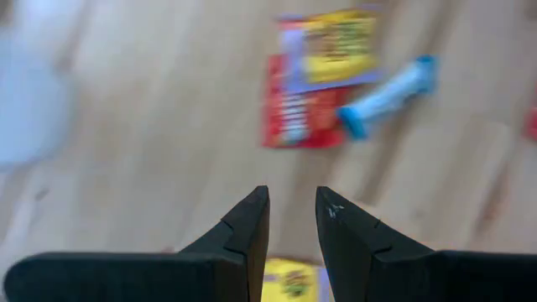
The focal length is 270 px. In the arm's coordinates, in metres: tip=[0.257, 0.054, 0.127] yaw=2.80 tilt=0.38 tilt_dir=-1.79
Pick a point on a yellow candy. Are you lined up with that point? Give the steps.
Yellow candy: pixel (289, 281)
Where the gripper would land: (289, 177)
Gap right in the image ≈ -0.001 m
Gap up in the image ≈ -0.093 m
Image right, in the arm's axes = (cos(yaw), sin(yaw)) = (cos(2.80), sin(2.80)) = (-0.942, 0.335)
Image up, in the arm's axes = (-sin(yaw), cos(yaw)) = (-0.335, -0.942)
Move = gap right × image right + gap up × image up = -0.001 × (-0.942, 0.335) + (-0.093) × (-0.335, -0.942) = (0.032, 0.087) m
Target = tip + move = (0.257, 0.054) + (0.032, 0.087) = (0.289, 0.141) m
Distance to move = √(0.032² + 0.087²) = 0.093 m
Lined up (within 0.02 m)? 0.093 ≥ 0.02, so no
